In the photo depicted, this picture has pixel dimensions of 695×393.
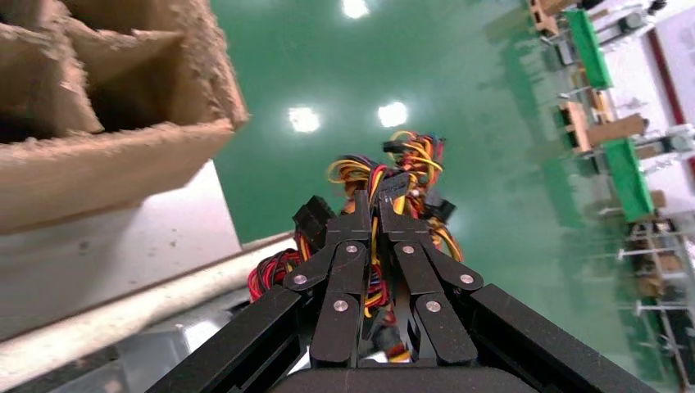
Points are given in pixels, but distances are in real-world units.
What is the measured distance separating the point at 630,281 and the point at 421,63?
447.8cm

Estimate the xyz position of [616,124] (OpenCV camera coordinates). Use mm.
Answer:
(2992, -851, 3968)

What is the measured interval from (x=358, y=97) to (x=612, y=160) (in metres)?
3.631

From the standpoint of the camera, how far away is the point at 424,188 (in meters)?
0.341

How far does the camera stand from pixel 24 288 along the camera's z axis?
37.0cm

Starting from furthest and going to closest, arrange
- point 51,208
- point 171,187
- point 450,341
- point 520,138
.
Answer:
point 520,138, point 171,187, point 51,208, point 450,341

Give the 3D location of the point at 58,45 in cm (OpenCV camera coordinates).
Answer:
(-19.1, -10.2, 23.3)

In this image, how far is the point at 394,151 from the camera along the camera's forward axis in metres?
0.346

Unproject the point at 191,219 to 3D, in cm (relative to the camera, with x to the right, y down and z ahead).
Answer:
(-22.8, 2.6, 51.3)

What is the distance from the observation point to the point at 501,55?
3.631 m

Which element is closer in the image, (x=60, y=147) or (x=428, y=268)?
(x=428, y=268)

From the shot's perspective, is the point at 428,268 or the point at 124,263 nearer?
the point at 428,268

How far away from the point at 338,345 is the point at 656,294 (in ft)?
20.043

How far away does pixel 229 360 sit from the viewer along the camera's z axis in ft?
0.245

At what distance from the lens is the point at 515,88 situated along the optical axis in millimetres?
3676

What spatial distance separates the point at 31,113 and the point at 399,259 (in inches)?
14.10

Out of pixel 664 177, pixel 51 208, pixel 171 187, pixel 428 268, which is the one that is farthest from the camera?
pixel 664 177

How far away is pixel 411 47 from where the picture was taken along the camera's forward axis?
2.558 meters

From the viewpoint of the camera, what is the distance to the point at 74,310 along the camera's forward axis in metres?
0.394

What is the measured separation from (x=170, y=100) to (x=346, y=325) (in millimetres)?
332

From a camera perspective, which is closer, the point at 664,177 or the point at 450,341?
the point at 450,341

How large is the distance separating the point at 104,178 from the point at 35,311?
0.735ft

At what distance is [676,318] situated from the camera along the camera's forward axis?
451.1cm
